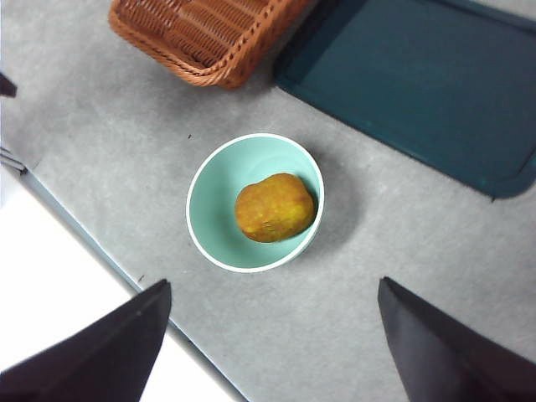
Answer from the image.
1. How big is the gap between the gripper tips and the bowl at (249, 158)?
234 mm
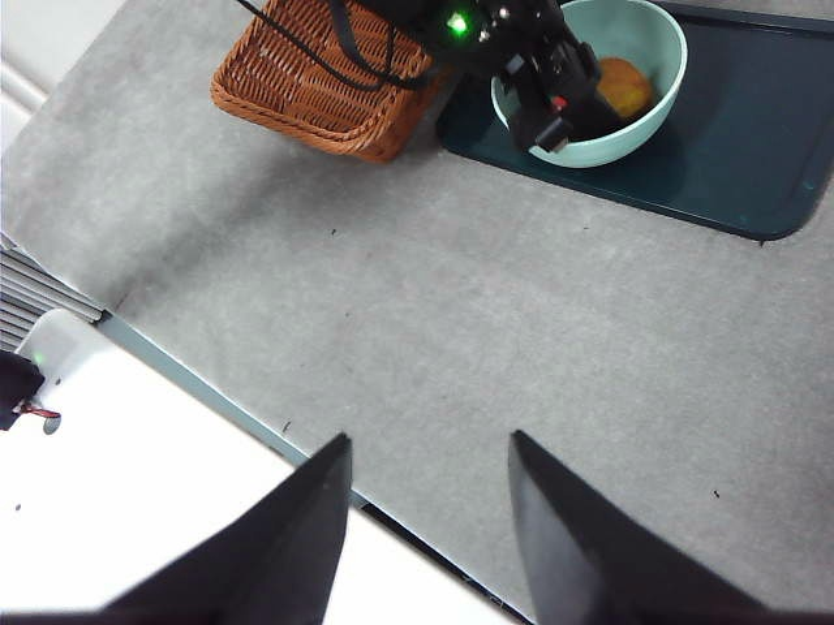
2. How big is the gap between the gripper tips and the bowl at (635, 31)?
369 mm
